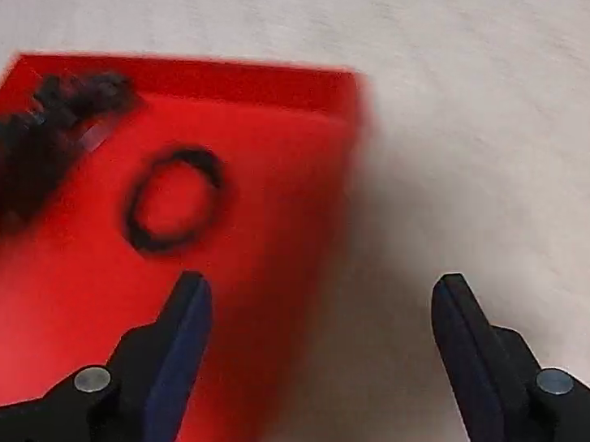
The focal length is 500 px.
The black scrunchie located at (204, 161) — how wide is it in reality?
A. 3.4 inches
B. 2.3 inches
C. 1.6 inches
B
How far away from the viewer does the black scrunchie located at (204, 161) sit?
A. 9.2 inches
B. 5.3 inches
A
